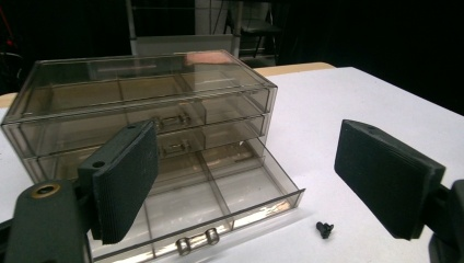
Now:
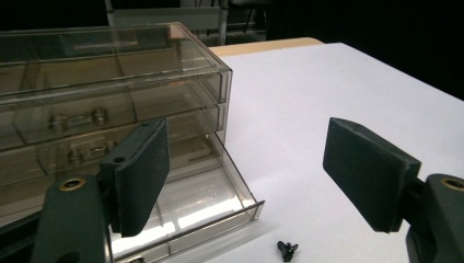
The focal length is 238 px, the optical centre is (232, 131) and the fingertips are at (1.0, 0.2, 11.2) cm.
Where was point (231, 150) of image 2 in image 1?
[272, 152]
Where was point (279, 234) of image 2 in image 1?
[317, 218]
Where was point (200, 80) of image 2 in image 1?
[246, 95]
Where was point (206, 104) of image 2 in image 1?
[248, 115]
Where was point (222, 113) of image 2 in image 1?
[266, 121]
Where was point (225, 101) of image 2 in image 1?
[270, 111]
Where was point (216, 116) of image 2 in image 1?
[259, 124]
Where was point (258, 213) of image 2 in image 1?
[299, 200]
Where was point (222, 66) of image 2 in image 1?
[269, 83]
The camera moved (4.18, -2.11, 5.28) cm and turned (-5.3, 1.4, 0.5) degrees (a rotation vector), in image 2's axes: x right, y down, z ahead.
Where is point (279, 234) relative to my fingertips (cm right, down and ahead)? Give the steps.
In image 1: (317, 218)
Lens distortion: small
Corrected for the turn = (317, 218) rotated by (5.3, -1.4, -0.5) degrees = (309, 193)
Disparity in y = 193 - 234 = -41 px
Pixels from centre = 193 - 131 = 62 px
Depth = (focal length · move down - pixels from centre · move ahead) / disparity = (238 · (-2.11) - 62 · 5.28) / (-41) = (-502.18 - 327.36) / (-41) = -829.54 / (-41) = 20.2 cm
Right of the camera = (x - centre x) · depth / focal length = (279 - 232) · 20.2 / 238 = 4.0 cm
Down from the camera = (y - centre y) · depth / focal length = (234 - 131) · 20.2 / 238 = 8.7 cm
Offset = (right, down, depth) - fingertips = (4.0, 8.7, 20.2) - (1.0, 0.2, 11.2) = (3.0, 8.5, 9.0) cm
Between the fingers? no
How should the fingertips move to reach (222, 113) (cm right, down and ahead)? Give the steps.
In image 1: (266, 121)
Lens distortion: small
Corrected for the turn = (266, 121) rotated by (5.3, -1.4, -0.5) degrees = (260, 99)
Disparity in x = 260 - 222 = 38 px
Pixels from centre = 260 - 232 = 28 px
Depth = (focal length · move right - pixels from centre · move ahead) / disparity = (238 · 4.18 - 28 · 5.28) / 38 = (994.84 - 147.84) / 38 = 847 / 38 = 22.3 cm
Right of the camera = (x - centre x) · depth / focal length = (222 - 232) · 22.3 / 238 = -0.9 cm
Down from the camera = (y - centre y) · depth / focal length = (113 - 131) · 22.3 / 238 = -1.7 cm
Offset = (right, down, depth) - fingertips = (-0.9, -1.7, 22.3) - (1.0, 0.2, 11.2) = (-1.9, -1.9, 11.1) cm
Between the fingers? no
